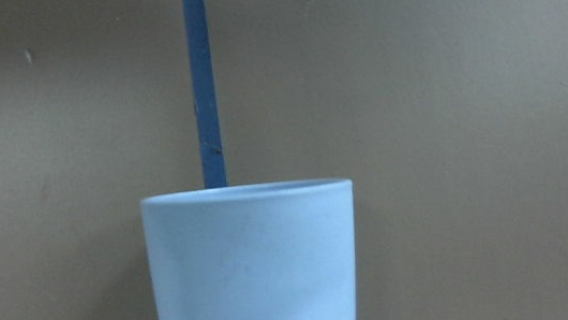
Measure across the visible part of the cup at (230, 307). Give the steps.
Physical span ≈ 6.8 cm
Edges: (158, 310), (354, 304)
Apparent span = √((354 - 158)² + (310 - 304)²) = 196 px
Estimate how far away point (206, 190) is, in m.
0.224
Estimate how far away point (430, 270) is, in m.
0.237
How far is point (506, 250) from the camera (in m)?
0.243
